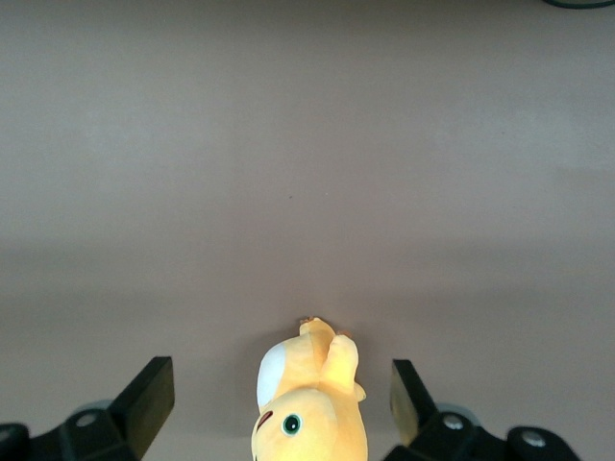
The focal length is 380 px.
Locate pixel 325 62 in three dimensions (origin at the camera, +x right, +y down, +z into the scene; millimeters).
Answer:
(16, -220, 510)

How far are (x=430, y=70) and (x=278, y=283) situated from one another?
35.8cm

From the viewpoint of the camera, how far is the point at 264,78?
0.513m

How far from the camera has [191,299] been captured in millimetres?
549

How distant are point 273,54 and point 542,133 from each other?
378mm

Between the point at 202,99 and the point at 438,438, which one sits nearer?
the point at 438,438

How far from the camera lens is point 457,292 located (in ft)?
1.785

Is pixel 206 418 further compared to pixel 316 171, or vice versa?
pixel 206 418

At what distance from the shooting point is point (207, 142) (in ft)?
1.716

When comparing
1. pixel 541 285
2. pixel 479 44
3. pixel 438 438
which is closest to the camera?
pixel 438 438

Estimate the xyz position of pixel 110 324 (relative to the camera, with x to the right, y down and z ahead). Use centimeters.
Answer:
(-29.4, 14.0, 55.8)

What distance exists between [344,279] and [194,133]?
0.951 ft

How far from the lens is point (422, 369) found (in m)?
0.595

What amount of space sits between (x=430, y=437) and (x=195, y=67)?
52.9 cm

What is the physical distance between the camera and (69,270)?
550 millimetres

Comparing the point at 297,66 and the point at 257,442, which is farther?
the point at 297,66

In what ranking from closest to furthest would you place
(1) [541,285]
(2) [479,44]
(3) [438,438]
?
(3) [438,438] < (2) [479,44] < (1) [541,285]

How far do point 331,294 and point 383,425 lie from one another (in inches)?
9.04

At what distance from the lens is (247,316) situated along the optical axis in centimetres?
55.0

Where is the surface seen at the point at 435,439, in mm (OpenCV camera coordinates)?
(30, 52, 94)

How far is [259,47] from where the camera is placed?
0.509 meters

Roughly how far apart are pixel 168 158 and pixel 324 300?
0.293 metres

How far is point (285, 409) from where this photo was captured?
0.412 metres
